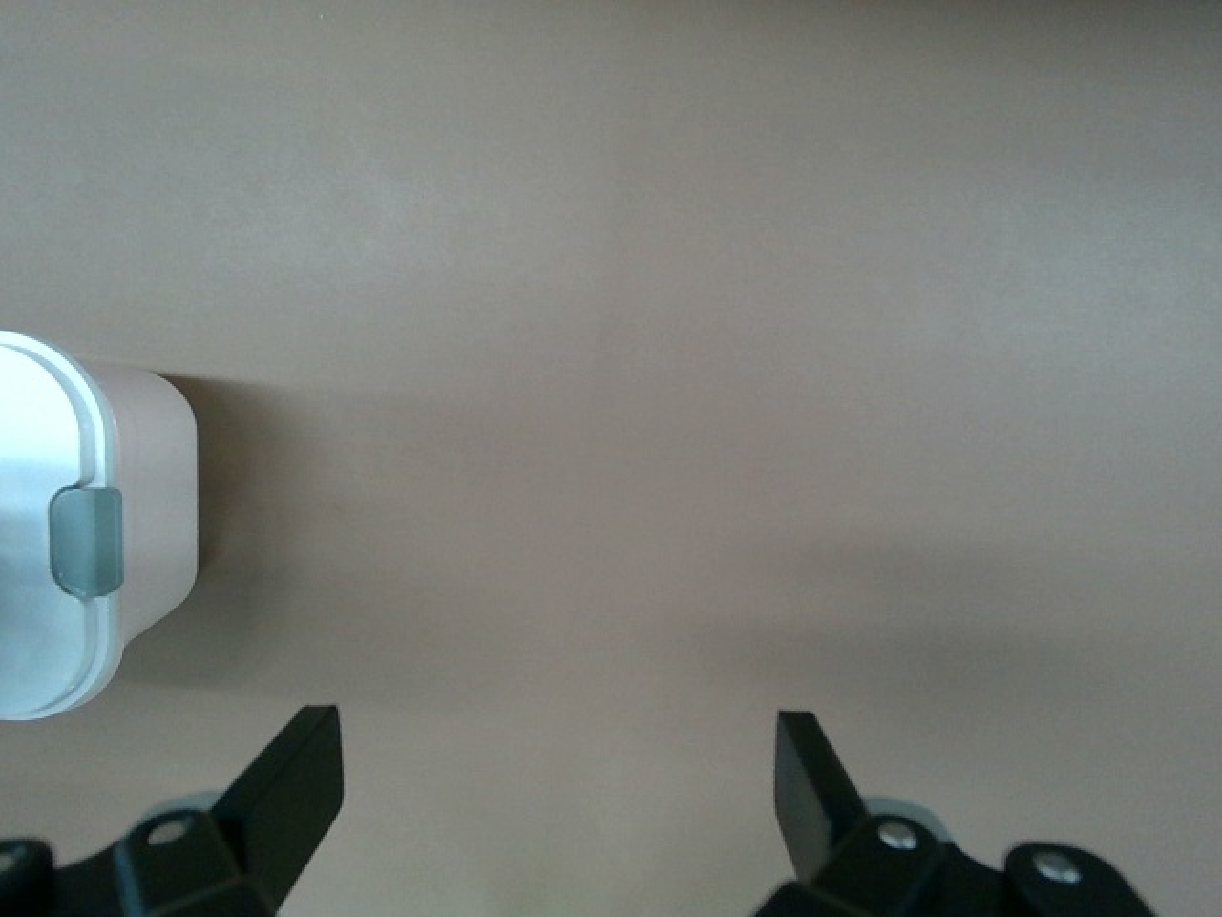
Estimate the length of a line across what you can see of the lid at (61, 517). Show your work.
Actual span ≈ 22.1 cm
Endpoints: (61, 352), (61, 709)
Span in the image = 709 - 352 = 357 px
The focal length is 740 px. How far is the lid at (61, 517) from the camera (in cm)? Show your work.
Distance from the camera = focal length * actual span / span in the image = 740 * 22.1 / 357 = 45.8 cm
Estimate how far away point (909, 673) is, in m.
0.603
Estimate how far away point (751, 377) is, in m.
0.567
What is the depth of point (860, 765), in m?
0.617
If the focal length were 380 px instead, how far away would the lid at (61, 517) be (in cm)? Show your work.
Distance from the camera = focal length * actual span / span in the image = 380 * 22.1 / 357 = 23.5 cm
